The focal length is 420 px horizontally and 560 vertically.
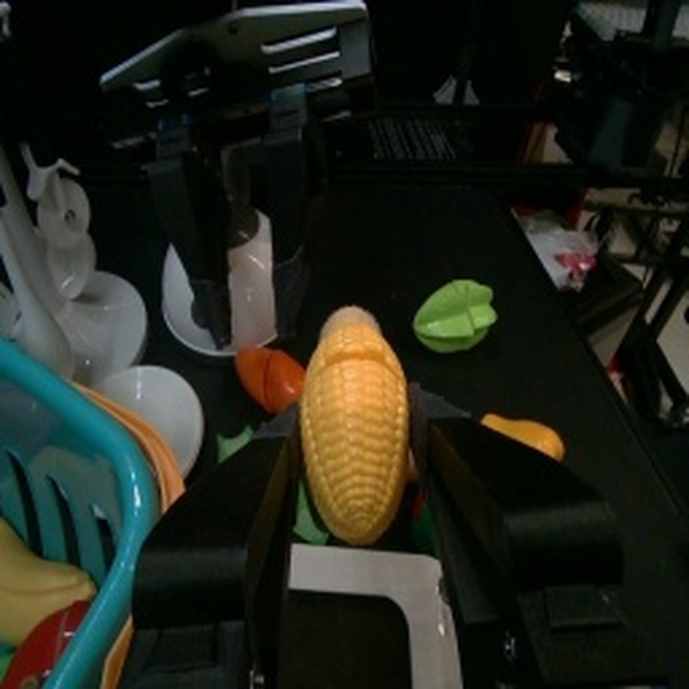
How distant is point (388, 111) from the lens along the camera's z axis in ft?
2.054

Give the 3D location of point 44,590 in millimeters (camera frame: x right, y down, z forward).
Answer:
(-146, 89, 203)

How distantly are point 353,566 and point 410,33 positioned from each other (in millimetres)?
575

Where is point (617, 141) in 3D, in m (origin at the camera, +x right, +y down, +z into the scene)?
(0.336, -0.190, 0.515)

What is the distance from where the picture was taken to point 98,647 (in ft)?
0.414

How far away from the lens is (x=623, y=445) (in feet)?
1.088

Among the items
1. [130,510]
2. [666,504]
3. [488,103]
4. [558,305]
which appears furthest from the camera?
[488,103]

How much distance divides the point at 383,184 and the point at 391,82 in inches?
7.86

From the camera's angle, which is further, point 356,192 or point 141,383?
point 356,192

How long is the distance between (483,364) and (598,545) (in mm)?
305

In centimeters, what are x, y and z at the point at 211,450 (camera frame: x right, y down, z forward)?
(-9.5, 5.5, 29.7)

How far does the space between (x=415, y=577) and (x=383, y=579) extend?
0.76 inches

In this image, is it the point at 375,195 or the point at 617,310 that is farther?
the point at 617,310

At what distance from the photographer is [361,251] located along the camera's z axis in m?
0.441

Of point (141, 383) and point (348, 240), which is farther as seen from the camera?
point (348, 240)

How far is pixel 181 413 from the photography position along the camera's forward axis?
0.299 metres

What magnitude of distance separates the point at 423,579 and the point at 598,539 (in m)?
0.189

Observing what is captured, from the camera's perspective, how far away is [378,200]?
496 mm

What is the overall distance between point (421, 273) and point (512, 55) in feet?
1.162

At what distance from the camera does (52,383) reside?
16.9 cm

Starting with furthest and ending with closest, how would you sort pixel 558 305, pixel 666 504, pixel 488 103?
pixel 488 103 → pixel 558 305 → pixel 666 504

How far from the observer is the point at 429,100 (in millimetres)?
650

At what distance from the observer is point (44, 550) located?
0.749ft
